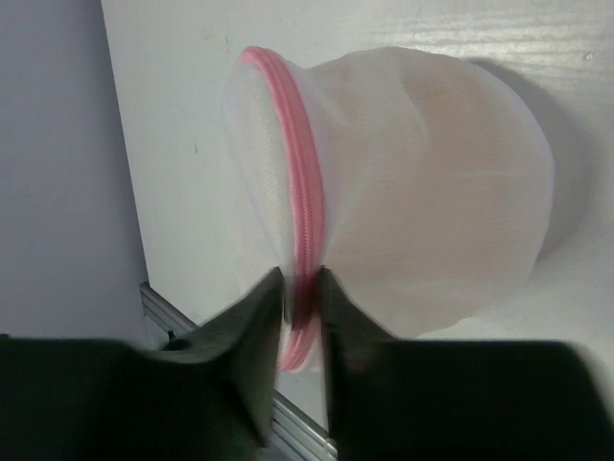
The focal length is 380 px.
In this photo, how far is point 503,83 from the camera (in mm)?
221

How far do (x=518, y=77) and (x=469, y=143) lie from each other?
62 millimetres

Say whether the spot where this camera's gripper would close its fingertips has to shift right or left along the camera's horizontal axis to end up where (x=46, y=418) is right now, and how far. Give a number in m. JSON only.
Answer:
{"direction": "left", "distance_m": 0.016}

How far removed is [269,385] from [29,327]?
0.73m

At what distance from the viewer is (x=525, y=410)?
30 mm

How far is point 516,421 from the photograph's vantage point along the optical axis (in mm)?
30

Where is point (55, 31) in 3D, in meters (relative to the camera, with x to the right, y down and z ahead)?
(-0.378, -0.287, 0.543)

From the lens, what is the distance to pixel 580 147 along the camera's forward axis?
20.8cm

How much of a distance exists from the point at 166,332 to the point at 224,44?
1.811 feet

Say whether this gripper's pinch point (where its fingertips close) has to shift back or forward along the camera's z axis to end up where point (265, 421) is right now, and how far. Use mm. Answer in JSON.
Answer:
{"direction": "back", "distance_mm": 58}

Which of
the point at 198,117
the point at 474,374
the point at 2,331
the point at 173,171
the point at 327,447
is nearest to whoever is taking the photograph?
the point at 474,374

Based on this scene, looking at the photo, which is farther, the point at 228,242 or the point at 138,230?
the point at 138,230

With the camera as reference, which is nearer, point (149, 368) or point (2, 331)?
point (149, 368)

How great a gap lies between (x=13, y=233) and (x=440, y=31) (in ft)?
2.15

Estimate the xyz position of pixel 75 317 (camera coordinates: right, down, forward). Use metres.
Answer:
(-0.439, 0.163, 0.683)

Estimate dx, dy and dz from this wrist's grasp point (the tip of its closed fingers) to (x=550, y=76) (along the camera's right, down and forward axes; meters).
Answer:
(0.136, -0.103, 0.058)

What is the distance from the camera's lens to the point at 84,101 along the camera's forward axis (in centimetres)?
59.5

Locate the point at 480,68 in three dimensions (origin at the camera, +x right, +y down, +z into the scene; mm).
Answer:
(98, -95, 222)

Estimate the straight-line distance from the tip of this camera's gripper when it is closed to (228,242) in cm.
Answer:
35.6

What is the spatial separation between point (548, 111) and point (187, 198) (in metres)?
0.45

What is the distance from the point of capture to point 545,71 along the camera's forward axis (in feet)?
0.68

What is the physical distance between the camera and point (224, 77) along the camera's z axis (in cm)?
39.9

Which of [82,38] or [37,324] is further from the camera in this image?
[37,324]

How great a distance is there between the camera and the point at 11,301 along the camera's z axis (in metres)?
0.60

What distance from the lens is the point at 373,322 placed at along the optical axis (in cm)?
9.1

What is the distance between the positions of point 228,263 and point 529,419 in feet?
1.62

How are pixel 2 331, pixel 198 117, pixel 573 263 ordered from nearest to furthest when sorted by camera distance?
pixel 573 263 → pixel 198 117 → pixel 2 331
